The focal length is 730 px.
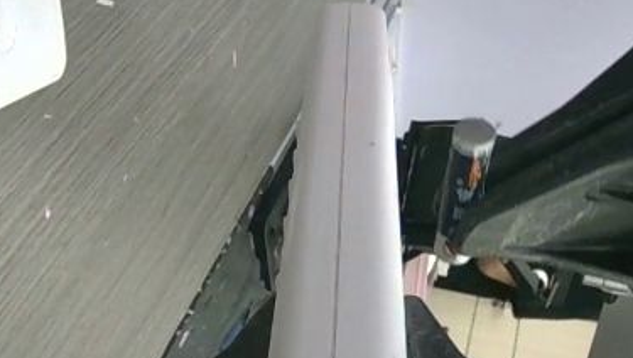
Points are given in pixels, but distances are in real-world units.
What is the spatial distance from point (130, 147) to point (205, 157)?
2.95 inches

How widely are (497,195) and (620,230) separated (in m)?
0.047

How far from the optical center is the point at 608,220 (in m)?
0.195

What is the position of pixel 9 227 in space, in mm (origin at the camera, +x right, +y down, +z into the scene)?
(-97, 15, 235)

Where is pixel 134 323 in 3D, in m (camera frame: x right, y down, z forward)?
(-0.081, 0.065, 0.329)

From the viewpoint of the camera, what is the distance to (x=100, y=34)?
0.265 m

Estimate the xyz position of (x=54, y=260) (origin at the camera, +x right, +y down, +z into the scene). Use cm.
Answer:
(-9.2, 2.9, 26.2)

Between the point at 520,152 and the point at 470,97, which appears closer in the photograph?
the point at 520,152

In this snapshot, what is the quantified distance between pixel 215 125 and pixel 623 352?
932 millimetres

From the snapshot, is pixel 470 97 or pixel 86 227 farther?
pixel 470 97

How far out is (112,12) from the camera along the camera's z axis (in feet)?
0.886

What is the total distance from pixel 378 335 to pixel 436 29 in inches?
29.05

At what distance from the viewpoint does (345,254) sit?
0.313 ft

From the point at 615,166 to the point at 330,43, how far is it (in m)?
0.079

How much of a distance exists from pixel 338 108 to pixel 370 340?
51mm

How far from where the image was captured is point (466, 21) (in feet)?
2.525

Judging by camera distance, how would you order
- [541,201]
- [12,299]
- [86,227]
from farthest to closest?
[86,227] → [12,299] → [541,201]

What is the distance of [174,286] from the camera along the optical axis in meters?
0.361

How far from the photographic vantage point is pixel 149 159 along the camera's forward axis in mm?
317

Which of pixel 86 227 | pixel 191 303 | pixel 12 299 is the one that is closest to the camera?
pixel 12 299

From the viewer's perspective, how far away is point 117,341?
31.5 centimetres

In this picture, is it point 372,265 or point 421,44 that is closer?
point 372,265

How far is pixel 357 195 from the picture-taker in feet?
0.346
